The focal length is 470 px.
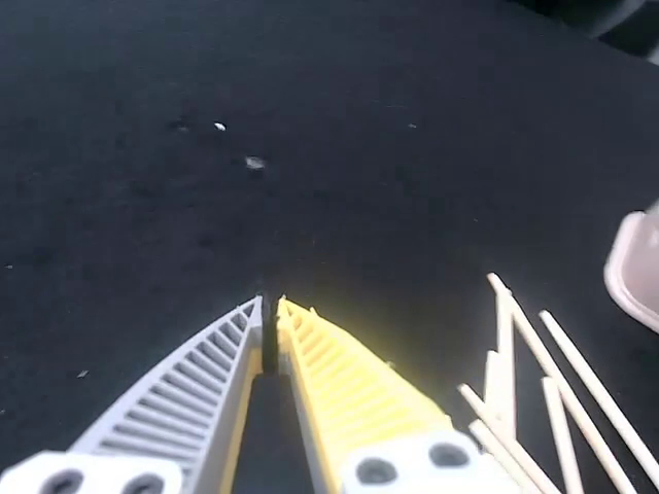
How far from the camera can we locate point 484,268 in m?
0.228

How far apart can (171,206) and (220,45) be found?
0.398ft

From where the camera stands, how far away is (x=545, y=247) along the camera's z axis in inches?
9.50

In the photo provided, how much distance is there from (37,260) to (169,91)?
0.377 ft

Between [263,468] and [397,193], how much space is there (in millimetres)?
145

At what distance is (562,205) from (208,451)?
24.3 centimetres

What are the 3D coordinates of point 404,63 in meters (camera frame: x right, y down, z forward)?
(0.056, -0.115, 0.304)

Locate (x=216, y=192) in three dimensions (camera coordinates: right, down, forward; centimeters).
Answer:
(-4.9, -2.3, 22.5)

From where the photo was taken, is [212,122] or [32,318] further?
[212,122]

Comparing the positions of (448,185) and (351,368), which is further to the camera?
(448,185)

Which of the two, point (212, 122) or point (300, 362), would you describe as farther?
point (212, 122)

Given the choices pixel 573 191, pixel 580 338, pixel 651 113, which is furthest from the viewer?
pixel 651 113

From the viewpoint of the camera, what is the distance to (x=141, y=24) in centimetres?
28.0

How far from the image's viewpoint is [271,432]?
0.565 ft

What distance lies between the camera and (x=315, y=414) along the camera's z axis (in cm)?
9.2

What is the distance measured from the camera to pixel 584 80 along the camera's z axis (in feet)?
1.073

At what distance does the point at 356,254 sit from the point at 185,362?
13.0 centimetres

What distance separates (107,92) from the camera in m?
0.248

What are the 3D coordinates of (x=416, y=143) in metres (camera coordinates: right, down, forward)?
(0.056, -0.055, 0.267)

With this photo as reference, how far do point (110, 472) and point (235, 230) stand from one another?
6.02 inches

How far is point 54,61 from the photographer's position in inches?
9.94

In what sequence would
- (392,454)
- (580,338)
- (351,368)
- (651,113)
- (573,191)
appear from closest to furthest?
(392,454) → (351,368) → (580,338) → (573,191) → (651,113)

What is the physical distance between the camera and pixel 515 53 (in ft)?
1.086
